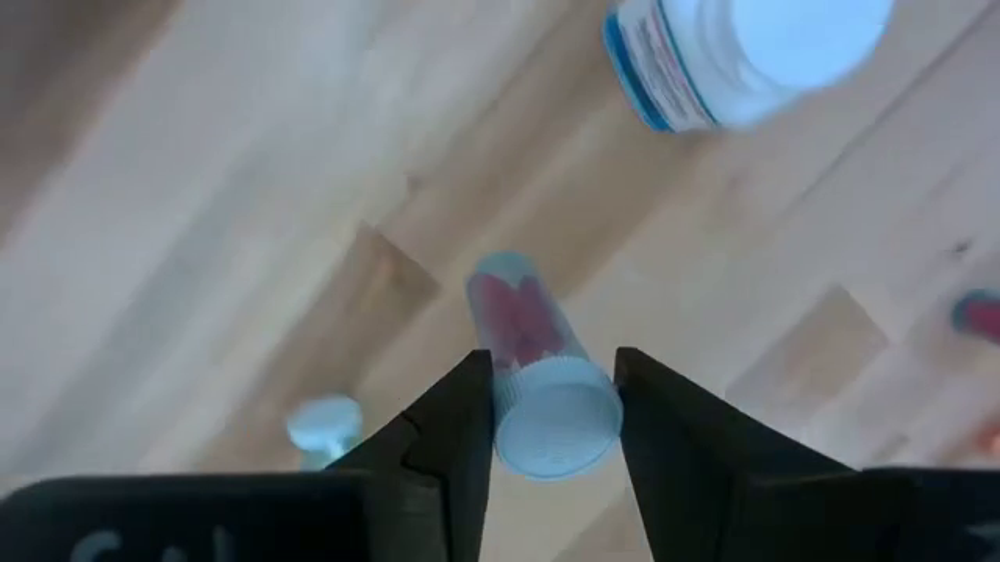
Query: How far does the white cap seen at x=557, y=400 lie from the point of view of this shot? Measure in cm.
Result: 9.2 cm.
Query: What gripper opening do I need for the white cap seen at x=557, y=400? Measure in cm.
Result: 2.4 cm.
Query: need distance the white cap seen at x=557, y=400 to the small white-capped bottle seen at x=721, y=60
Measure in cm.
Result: 9.2 cm.
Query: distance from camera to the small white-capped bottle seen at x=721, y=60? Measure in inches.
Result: 4.8 in.
